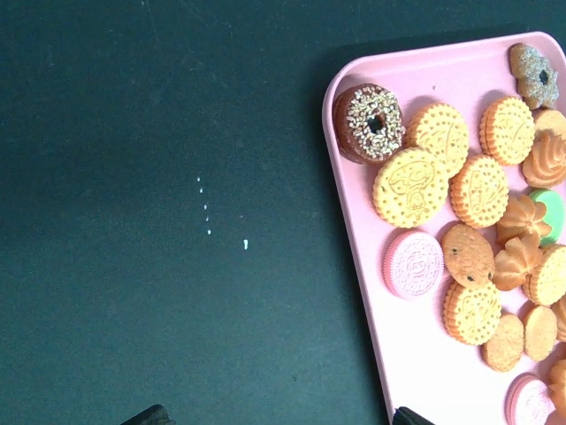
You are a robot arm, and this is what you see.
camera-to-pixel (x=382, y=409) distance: 0.245 m
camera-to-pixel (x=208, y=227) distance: 0.195 m
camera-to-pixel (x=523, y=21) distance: 0.288 m
